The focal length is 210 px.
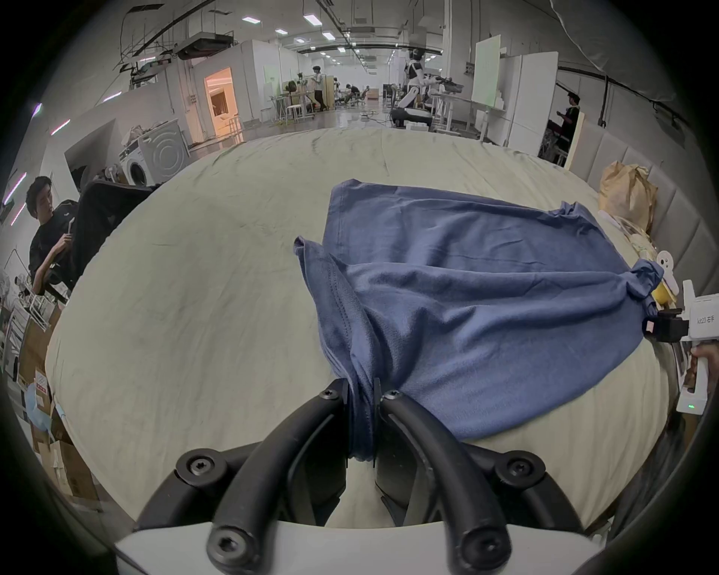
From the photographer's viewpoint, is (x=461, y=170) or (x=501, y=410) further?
(x=461, y=170)

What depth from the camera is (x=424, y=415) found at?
0.227 feet

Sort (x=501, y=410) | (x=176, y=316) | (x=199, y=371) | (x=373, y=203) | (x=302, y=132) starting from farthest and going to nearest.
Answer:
(x=302, y=132) → (x=373, y=203) → (x=176, y=316) → (x=199, y=371) → (x=501, y=410)

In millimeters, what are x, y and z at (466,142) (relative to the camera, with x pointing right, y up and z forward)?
(411, 565, 631)

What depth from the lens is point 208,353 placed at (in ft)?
0.50

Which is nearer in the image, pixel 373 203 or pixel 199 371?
pixel 199 371

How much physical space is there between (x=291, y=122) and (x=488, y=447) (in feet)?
18.84

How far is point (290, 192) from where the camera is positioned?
1.069 ft

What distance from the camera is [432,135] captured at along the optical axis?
2.155ft

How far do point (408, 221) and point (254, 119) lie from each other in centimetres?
703.9

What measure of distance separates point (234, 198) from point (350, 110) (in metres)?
6.14

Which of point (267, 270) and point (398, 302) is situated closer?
point (398, 302)

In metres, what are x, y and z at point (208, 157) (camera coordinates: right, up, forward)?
(-0.672, 0.582, 0.671)

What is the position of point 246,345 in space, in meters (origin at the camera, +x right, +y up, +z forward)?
(-0.096, -0.048, 0.160)

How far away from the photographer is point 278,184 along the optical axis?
35.4cm

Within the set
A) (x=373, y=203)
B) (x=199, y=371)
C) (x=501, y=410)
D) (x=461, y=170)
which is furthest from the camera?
(x=461, y=170)

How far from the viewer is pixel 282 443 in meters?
0.05

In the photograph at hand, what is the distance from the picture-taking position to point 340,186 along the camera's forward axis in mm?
293

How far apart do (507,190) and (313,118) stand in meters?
5.39

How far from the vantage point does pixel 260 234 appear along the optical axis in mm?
253

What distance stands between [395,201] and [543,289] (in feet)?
0.72

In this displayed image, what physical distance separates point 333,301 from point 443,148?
637 mm

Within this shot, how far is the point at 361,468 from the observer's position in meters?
0.11
